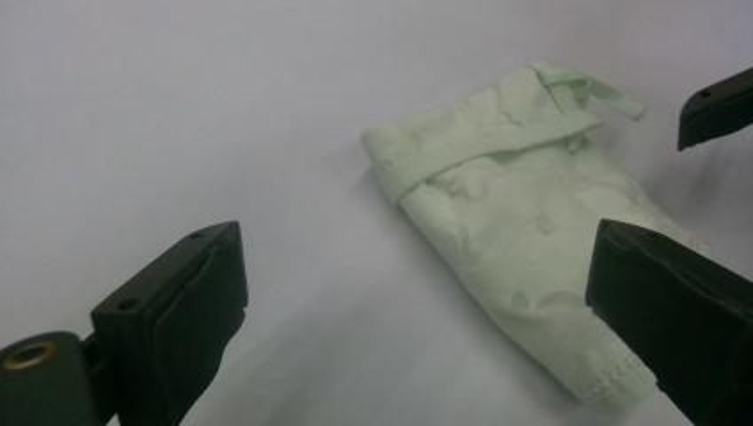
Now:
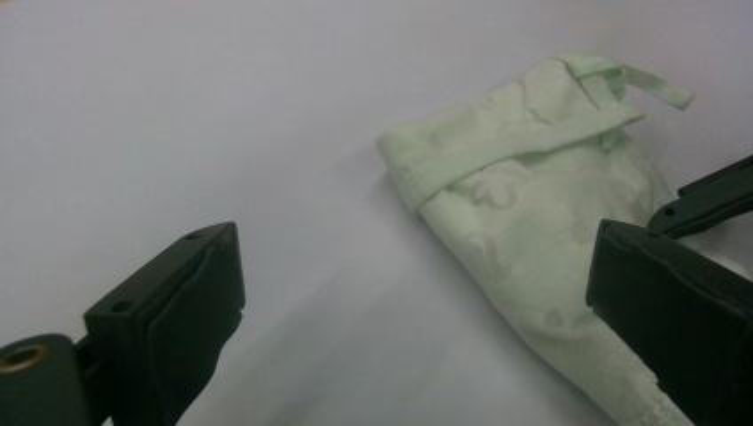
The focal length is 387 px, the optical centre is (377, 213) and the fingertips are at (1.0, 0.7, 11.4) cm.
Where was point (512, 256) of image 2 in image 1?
[483, 243]
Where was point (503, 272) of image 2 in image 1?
[475, 258]
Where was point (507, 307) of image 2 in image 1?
[478, 291]
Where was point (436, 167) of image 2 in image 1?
[417, 162]
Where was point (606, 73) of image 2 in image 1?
[572, 83]
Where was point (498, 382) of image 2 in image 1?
[473, 365]
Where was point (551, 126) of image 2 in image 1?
[523, 128]
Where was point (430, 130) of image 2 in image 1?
[412, 128]
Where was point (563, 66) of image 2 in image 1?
[535, 74]
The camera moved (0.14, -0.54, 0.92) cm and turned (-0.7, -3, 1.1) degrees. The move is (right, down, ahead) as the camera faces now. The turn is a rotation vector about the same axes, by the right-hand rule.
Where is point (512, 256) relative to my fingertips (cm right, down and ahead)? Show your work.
Same point in image 1: (483, 243)
Lens distortion: small
Without the rotation = (483, 243) rotated by (0.7, 3, -1.1) degrees = (506, 236)
Disparity in y = 236 - 256 = -20 px
Pixels from centre = 236 - 213 = 23 px
Depth = (focal length × move down - pixels from centre × move ahead) / disparity = (387 × (-0.54) - 23 × 0.92) / (-20) = (-208.98 - 21.16) / (-20) = -230.14 / (-20) = 11.5 cm
Right of the camera = (x - centre x) × depth / focal length = (512 - 377) × 11.5 / 387 = 4.0 cm
Down from the camera = (y - centre y) × depth / focal length = (256 - 213) × 11.5 / 387 = 1.3 cm
Offset = (right, down, depth) - fingertips = (4.0, 1.3, 11.5) - (1.0, 0.7, 11.4) = (3.0, 0.6, 0.1) cm
Would the fingertips close on that exact spot? maybe
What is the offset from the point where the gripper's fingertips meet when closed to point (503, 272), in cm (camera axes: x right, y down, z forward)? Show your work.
Same point in image 1: (475, 258)
Lens distortion: small
Without the rotation = (475, 258) rotated by (0.7, 3, -1.1) degrees = (498, 252)
Disparity in y = 252 - 272 = -20 px
Pixels from centre = 252 - 213 = 39 px
Depth = (focal length × move down - pixels from centre × move ahead) / disparity = (387 × (-0.54) - 39 × 0.92) / (-20) = (-208.98 - 35.88) / (-20) = -244.86 / (-20) = 12.2 cm
Right of the camera = (x - centre x) × depth / focal length = (503 - 377) × 12.2 / 387 = 4.0 cm
Down from the camera = (y - centre y) × depth / focal length = (272 - 213) × 12.2 / 387 = 1.9 cm
Offset = (right, down, depth) - fingertips = (4.0, 1.9, 12.2) - (1.0, 0.7, 11.4) = (3.0, 1.2, 0.8) cm
Would the fingertips close on that exact spot? maybe
